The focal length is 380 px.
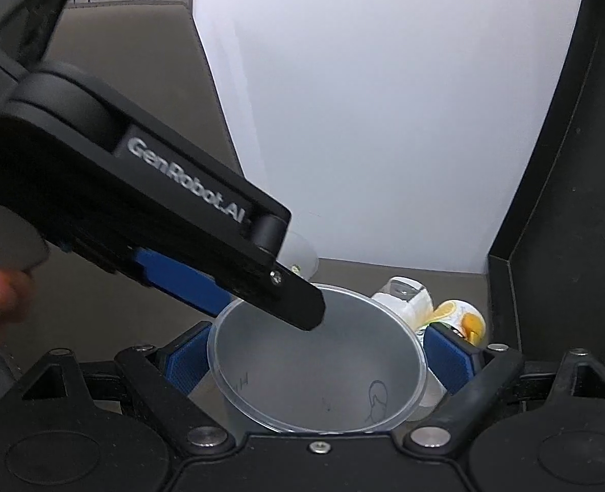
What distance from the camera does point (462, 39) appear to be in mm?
369

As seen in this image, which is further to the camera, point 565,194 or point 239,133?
point 239,133

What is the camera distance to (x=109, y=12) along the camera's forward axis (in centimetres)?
28.8

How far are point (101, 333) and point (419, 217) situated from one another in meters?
0.415

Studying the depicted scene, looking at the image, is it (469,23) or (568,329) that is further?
(469,23)

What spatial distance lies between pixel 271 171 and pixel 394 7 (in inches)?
11.34

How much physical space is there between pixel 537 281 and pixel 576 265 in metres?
0.087

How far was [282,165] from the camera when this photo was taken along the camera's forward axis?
1.783ft

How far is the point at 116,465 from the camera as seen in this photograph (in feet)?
0.152

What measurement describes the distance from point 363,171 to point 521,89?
9.26 inches

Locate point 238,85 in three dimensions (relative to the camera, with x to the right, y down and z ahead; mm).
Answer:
(-92, -223, 500)

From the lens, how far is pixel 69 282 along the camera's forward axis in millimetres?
273

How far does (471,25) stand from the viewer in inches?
14.02

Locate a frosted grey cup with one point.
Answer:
(335, 388)

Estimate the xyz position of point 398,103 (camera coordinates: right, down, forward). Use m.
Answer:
(0.117, -0.175, 0.440)

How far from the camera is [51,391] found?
7.5 cm

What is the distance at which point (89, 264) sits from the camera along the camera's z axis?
0.290 m
